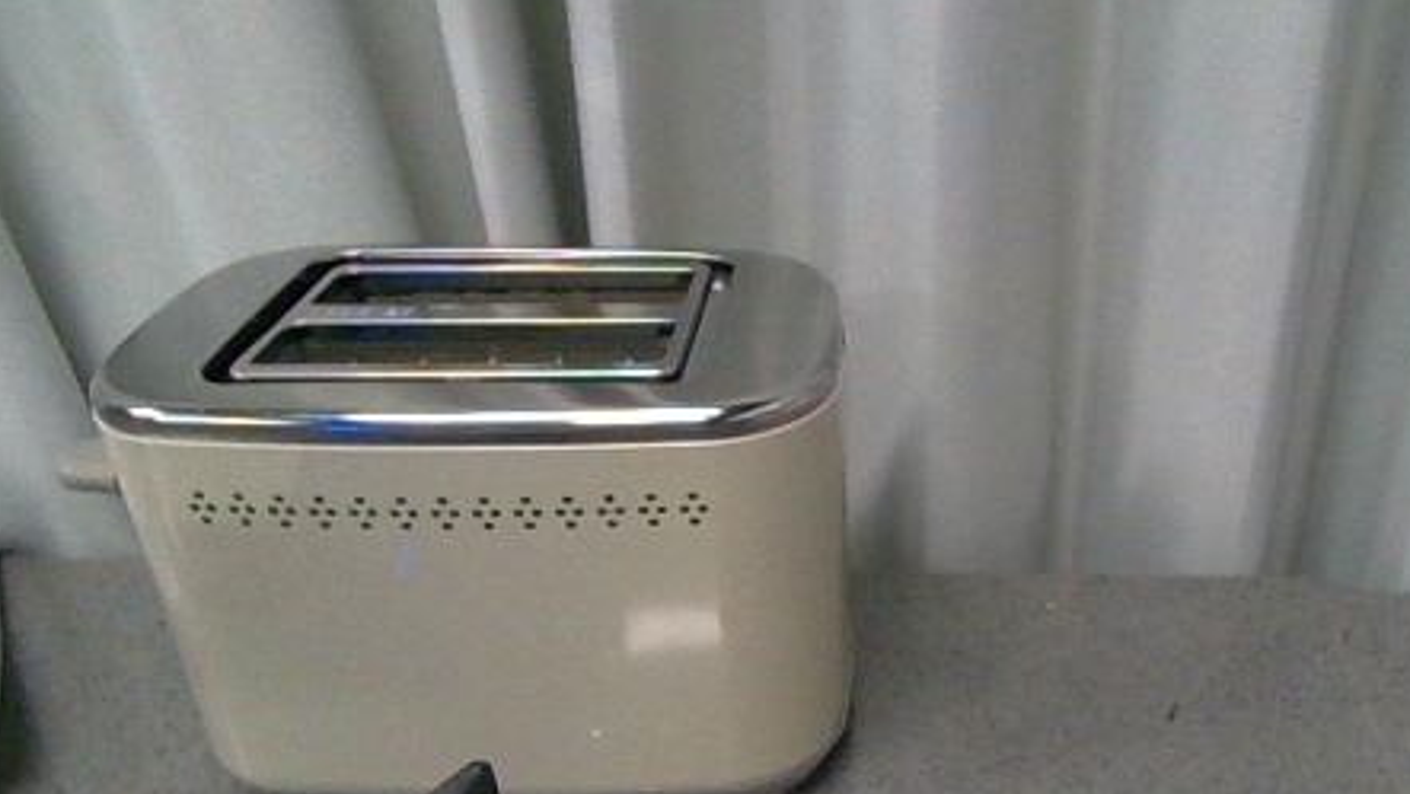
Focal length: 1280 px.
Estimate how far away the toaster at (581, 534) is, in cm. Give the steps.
Physical size ≈ 23.5 cm
Edge pixels: (138, 534), (843, 534)
Size in pixels = 843 − 138 = 705 px
Distance from the camera = focal length × physical size / size in pixels = 1280 × 23.5 / 705 = 42.7 cm
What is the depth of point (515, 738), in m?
0.457
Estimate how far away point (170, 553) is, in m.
0.418
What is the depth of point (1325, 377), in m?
0.627
